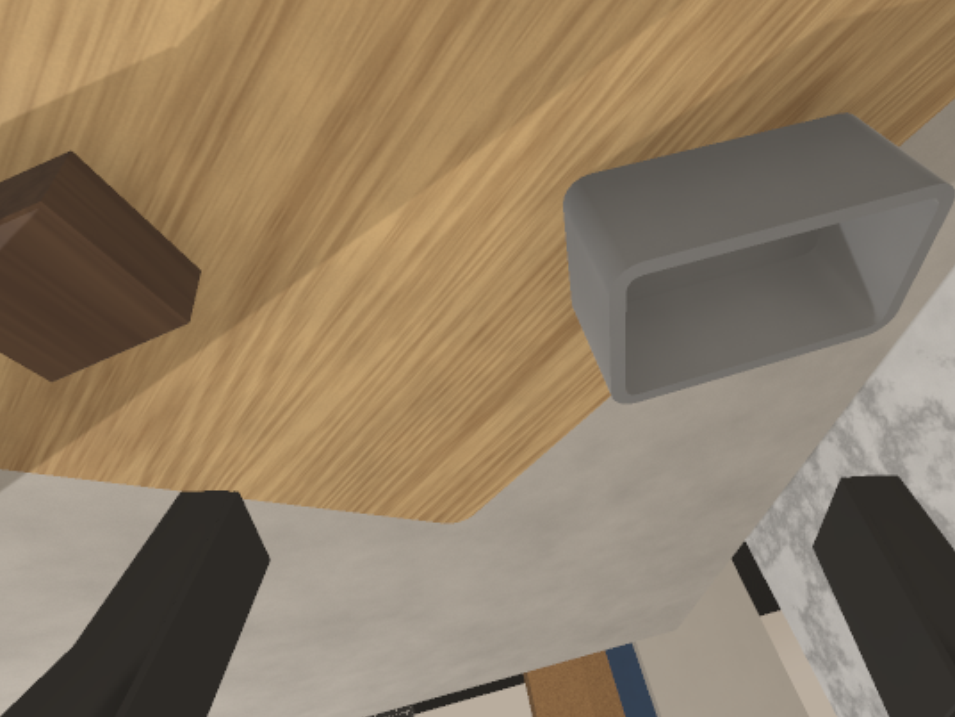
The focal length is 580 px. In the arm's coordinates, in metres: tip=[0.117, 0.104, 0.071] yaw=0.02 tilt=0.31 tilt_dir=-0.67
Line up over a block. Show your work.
Block: at (70, 270)
Where the gripper would land: (449, 189)
Gap right in the picture ~ -0.098 m
Gap up in the picture ~ 0.010 m (measured in the arm's xy plane; from this camera angle, the point appears below the landing spot)
Picture right, in the arm's axes = (cos(yaw), sin(yaw)) = (cos(0.02), sin(0.02)) = (1.000, 0.020)
Picture up, in the arm's axes = (-sin(yaw), cos(yaw)) = (-0.020, 1.000)
Move = gap right * picture right + gap up * picture up = -0.098 * (1.000, 0.020) + 0.010 * (-0.020, 1.000) = (-0.098, 0.008) m
Goal = tip + move = (0.117, 0.104) + (-0.098, 0.008) = (0.019, 0.112) m
Distance to move = sqrt((-0.098)**2 + 0.008**2) = 0.098 m
Lined up before moving (within 0.02 m)? 0.098 >= 0.02, so no
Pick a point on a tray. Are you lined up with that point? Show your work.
Tray: at (750, 284)
Where the gripper would land: (449, 189)
Gap right in the picture ~ 0.119 m
Gap up in the picture ~ -0.060 m
Picture right, in the arm's axes = (cos(yaw), sin(yaw)) = (cos(0.02), sin(0.02)) = (1.000, 0.020)
Picture up, in the arm's axes = (-sin(yaw), cos(yaw)) = (-0.020, 1.000)
Move = gap right * picture right + gap up * picture up = 0.119 * (1.000, 0.020) + (-0.060) * (-0.020, 1.000) = (0.120, -0.058) m
Goal = tip + move = (0.117, 0.104) + (0.120, -0.058) = (0.237, 0.046) m
Distance to move = sqrt(0.120**2 + (-0.058)**2) = 0.133 m
Lined up (within 0.02 m)? 0.133 >= 0.02, so no
